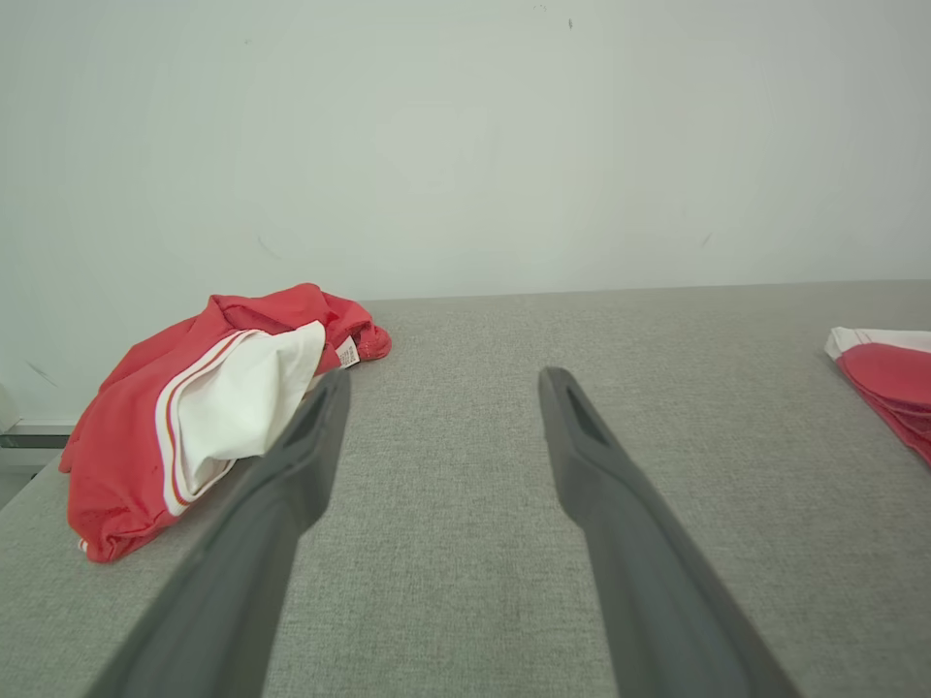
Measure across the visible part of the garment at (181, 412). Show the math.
True size ≈ 23.9 cm
Opposite edges: (69, 501), (331, 295)
Apparent size = sqrt((331 - 69)^2 + (501 - 295)^2) = 333 px
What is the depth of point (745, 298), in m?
0.418
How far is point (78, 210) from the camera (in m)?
0.641
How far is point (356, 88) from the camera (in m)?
0.545
